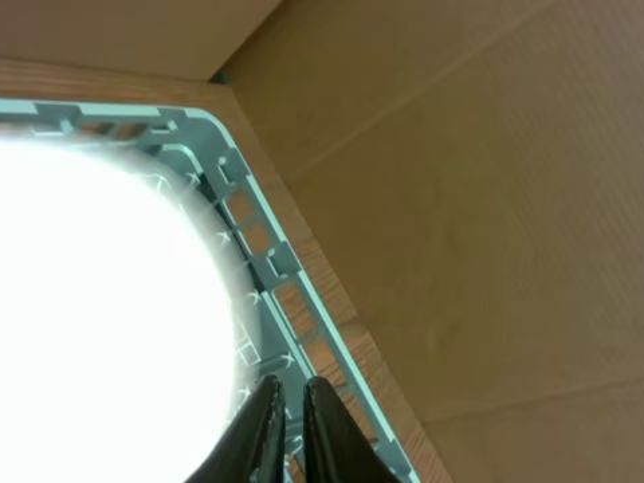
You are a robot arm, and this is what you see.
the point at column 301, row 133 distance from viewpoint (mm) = 599
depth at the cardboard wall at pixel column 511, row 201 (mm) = 490
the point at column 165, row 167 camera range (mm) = 378
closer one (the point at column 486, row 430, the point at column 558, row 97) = point at column 558, row 97
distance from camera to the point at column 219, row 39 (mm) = 525
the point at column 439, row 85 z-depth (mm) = 501
